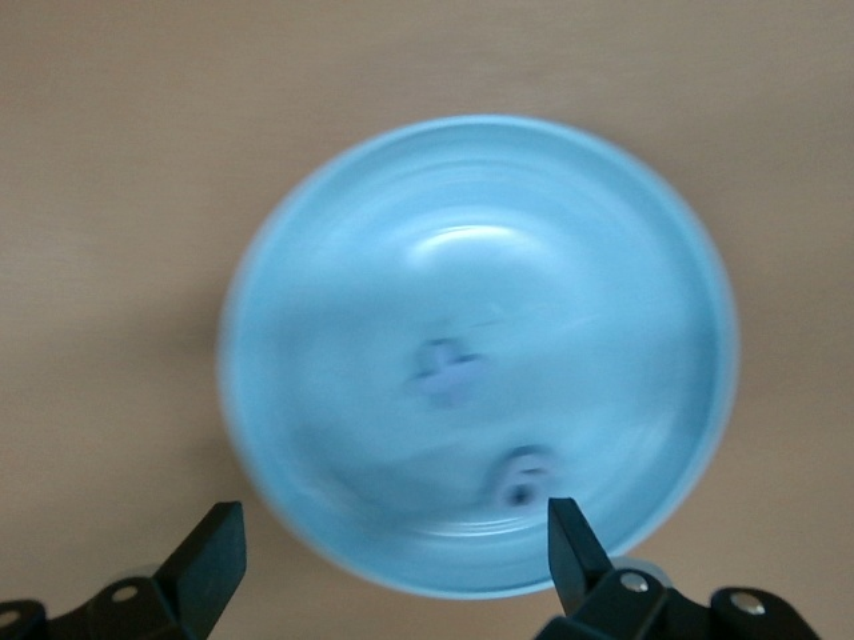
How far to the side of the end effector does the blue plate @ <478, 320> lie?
3.1 centimeters right
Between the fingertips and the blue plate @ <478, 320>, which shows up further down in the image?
the fingertips
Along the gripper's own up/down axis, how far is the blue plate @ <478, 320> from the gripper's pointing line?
5.4 centimeters up
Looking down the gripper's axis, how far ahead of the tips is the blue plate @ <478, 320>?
about 5.7 centimeters
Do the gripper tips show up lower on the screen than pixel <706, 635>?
no
